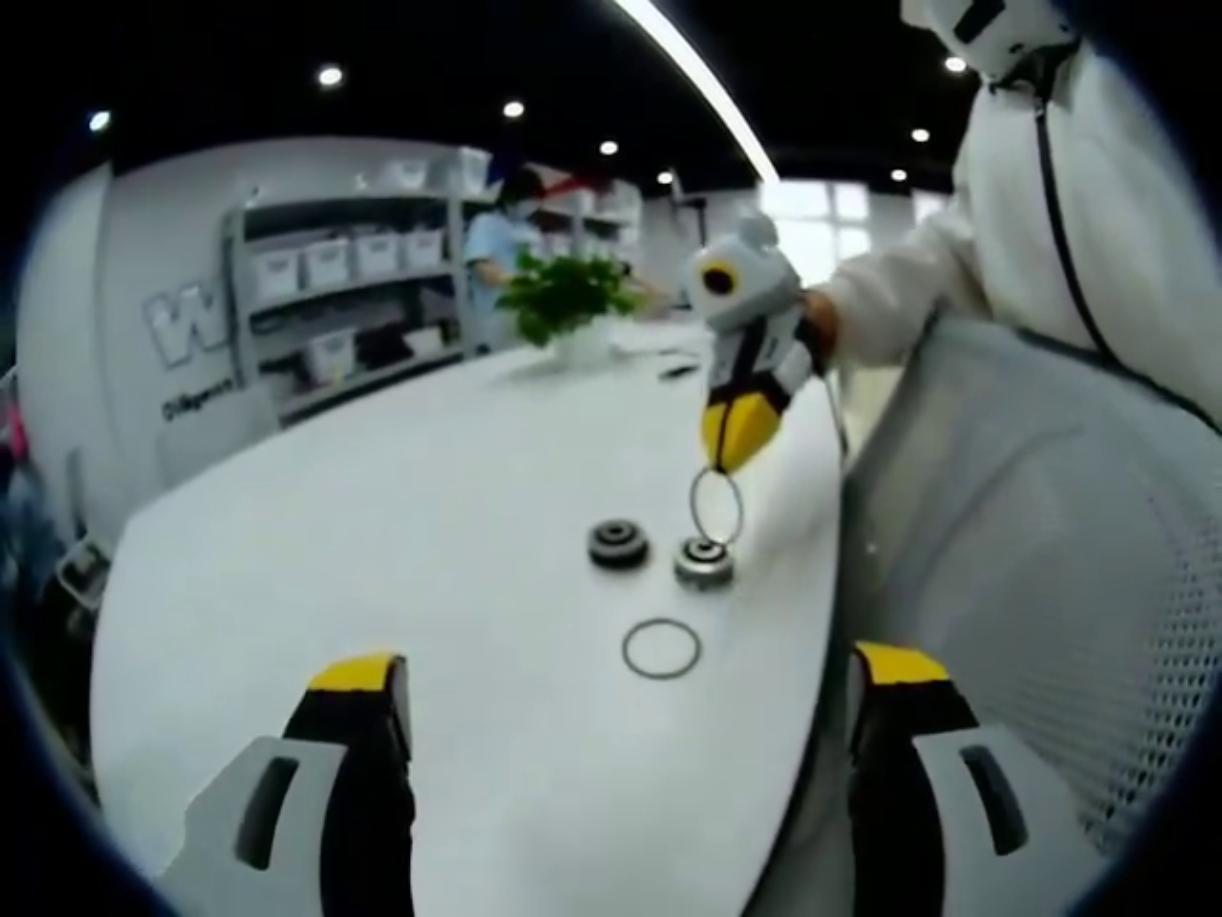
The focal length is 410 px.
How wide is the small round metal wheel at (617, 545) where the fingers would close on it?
I'd say 4.1cm.

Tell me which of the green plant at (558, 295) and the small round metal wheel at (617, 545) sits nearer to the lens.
The small round metal wheel is the nearer one.

